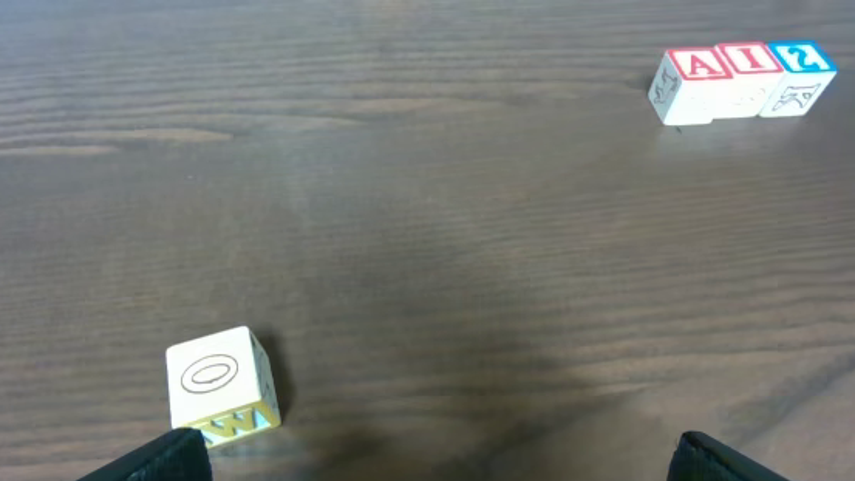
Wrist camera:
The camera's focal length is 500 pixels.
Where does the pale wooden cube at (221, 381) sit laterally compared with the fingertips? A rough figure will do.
Left: 72 millimetres.
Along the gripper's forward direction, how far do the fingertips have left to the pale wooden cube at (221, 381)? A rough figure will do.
67 millimetres.
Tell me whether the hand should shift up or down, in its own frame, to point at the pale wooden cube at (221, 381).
Down.
